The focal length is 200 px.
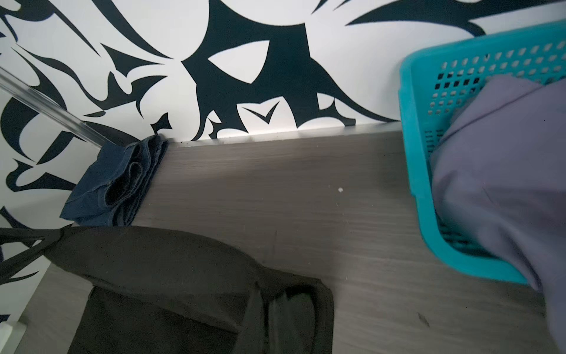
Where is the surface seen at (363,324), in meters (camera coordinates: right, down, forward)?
(0.114, 0.170, 0.247)

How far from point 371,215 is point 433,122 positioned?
171mm

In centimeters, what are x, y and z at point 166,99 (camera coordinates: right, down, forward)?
(-24.2, -16.7, 45.2)

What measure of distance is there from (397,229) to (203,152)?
44.9cm

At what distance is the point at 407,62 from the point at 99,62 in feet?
1.79

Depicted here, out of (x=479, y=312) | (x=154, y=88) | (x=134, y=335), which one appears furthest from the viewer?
(x=154, y=88)

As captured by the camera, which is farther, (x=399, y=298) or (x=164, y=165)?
(x=164, y=165)

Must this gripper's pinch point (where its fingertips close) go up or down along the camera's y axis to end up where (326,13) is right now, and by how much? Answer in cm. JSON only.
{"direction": "up", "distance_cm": 25.3}

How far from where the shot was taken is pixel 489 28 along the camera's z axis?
23.6 centimetres

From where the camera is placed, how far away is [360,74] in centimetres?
31.5

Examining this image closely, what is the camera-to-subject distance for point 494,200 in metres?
0.23

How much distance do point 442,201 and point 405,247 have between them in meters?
0.07

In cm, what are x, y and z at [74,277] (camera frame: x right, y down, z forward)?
(-48.4, 22.4, 48.1)

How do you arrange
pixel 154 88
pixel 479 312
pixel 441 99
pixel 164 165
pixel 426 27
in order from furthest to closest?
pixel 164 165 > pixel 154 88 > pixel 441 99 > pixel 426 27 > pixel 479 312

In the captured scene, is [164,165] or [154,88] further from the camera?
[164,165]

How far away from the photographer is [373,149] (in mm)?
350

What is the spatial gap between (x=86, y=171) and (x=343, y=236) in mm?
714

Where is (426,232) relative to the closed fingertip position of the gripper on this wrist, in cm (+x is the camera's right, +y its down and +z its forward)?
(13.9, -0.5, 8.5)

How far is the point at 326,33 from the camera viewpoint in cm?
27.9

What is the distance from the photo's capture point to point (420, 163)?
0.667 ft

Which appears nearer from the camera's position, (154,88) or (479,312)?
(479,312)

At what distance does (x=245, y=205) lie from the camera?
0.39 metres

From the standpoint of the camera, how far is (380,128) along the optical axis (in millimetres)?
368

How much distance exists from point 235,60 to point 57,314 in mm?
646

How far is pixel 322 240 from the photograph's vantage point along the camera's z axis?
1.019 feet

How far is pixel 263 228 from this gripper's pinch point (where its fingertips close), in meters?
0.26

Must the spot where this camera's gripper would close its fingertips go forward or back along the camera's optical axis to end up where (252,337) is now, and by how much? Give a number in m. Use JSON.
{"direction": "back", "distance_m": 0.030}
